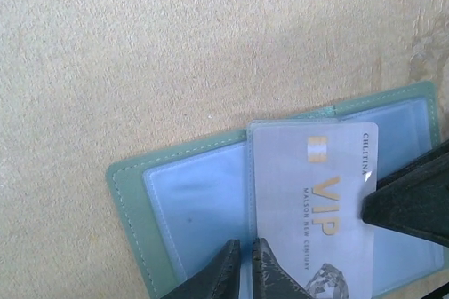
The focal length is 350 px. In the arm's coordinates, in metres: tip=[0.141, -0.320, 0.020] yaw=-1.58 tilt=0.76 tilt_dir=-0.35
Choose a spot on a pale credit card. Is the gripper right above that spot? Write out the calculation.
Pale credit card: at (315, 168)
Where the gripper would land: (240, 241)
Error right in the image ≈ 0.030 m
Error up in the image ≈ 0.033 m
Image right, in the arm's axes = (cos(yaw), sin(yaw)) = (cos(-1.58), sin(-1.58)) = (-0.009, -1.000)
Image up, in the arm's axes = (-sin(yaw), cos(yaw)) = (1.000, -0.009)
Move = error right · image right + error up · image up = 0.030 · (-0.009, -1.000) + 0.033 · (1.000, -0.009) = (0.033, -0.030) m
New position = tip + move = (0.141, -0.320) + (0.033, -0.030) = (0.174, -0.350) m
Length of the move = √(0.033² + (-0.030)²) = 0.045 m
Lined up (within 0.02 m)? 0.045 ≥ 0.02, so no
